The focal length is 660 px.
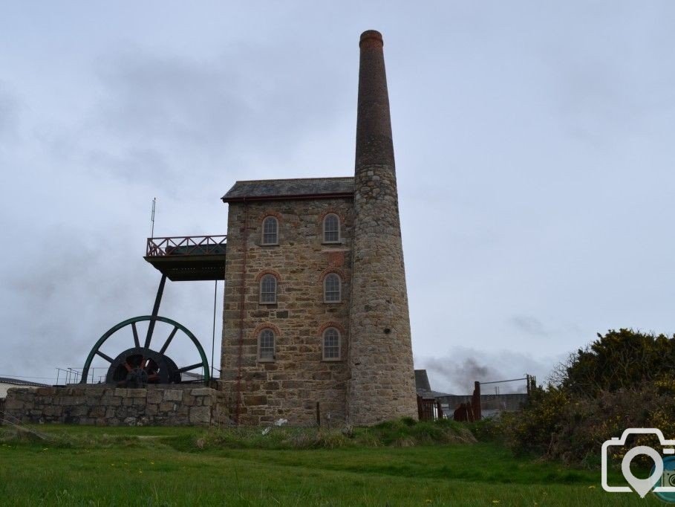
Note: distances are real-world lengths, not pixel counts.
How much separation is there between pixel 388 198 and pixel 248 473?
15.1 meters

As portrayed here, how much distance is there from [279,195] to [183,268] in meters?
5.78

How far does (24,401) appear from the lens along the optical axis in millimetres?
22810

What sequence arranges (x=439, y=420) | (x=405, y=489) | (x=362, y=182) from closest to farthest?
(x=405, y=489)
(x=439, y=420)
(x=362, y=182)

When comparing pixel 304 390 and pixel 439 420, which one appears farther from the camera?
pixel 304 390

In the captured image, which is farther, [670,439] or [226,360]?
[226,360]

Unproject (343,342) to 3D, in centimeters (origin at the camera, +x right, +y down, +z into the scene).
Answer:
(21, 325, 2434)

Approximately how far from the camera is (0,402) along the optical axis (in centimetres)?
2291

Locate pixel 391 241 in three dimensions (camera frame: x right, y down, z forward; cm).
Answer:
(187, -40, 2302)

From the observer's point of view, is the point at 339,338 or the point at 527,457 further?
the point at 339,338

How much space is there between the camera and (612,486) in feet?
27.2

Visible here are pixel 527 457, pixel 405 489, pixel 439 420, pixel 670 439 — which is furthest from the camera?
pixel 439 420

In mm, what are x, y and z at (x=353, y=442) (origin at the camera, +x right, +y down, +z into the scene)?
(389, 4535, 15937)

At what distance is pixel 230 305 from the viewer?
25030 millimetres

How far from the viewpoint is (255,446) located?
1515 cm

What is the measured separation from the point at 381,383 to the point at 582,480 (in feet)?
39.9

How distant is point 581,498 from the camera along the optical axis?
6874 mm

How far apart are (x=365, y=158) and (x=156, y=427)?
11653mm

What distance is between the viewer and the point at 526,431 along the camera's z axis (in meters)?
12.6

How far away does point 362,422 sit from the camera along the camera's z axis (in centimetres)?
2121

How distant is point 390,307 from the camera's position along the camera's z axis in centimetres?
2211

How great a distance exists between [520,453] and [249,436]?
6615 millimetres

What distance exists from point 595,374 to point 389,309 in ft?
28.5
